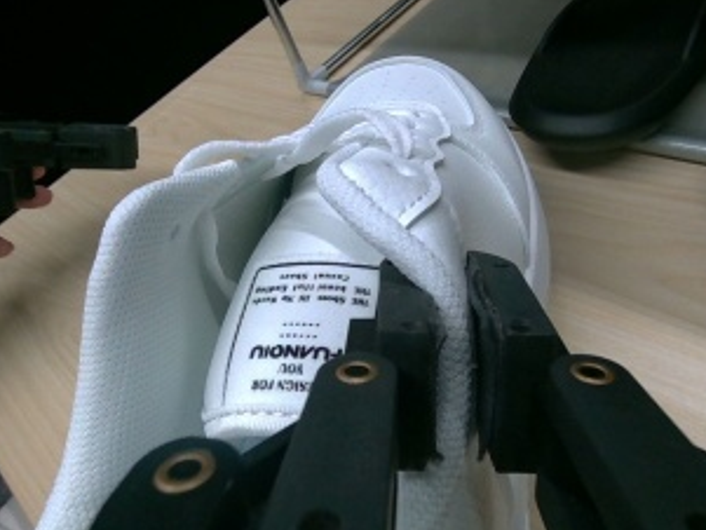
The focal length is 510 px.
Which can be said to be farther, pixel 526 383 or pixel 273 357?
pixel 273 357

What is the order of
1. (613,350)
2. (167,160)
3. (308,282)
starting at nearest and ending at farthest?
(308,282), (613,350), (167,160)

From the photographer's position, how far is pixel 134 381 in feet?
0.332

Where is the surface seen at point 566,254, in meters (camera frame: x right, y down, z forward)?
(0.103, -0.005, 0.238)

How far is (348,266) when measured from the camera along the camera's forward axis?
4.57 inches

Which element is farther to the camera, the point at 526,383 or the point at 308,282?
the point at 308,282

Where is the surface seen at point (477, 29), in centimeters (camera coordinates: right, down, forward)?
(10.0, -19.0, 39.8)

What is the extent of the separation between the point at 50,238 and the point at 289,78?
24.0 cm

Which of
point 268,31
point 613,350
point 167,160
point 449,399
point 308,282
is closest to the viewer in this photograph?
point 449,399

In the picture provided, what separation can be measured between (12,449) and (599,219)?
0.331m

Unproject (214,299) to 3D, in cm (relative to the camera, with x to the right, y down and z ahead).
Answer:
(-3.6, 0.9, 13.6)

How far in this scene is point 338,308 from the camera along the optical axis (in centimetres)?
10.5

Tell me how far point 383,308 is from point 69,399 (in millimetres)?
279

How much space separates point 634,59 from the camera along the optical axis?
0.255 m

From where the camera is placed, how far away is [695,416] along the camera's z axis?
0.174 metres

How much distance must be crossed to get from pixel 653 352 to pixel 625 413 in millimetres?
162

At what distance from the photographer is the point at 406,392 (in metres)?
0.076

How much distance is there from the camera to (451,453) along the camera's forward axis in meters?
0.083

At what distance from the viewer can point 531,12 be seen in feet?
1.264

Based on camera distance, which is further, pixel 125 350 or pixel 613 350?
pixel 613 350

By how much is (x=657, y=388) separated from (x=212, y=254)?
0.168m

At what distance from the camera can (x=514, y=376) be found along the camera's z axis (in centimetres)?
7.4

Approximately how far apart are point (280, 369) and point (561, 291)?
0.170 meters
